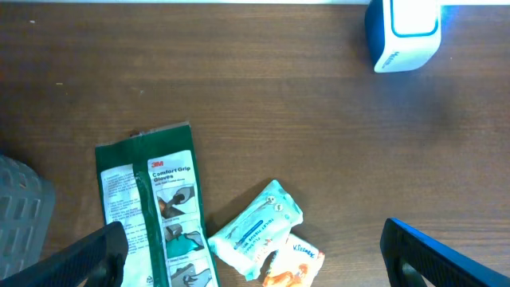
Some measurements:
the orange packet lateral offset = 52 mm right.
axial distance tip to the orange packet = 154 mm.
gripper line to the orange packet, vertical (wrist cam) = 207 mm down.
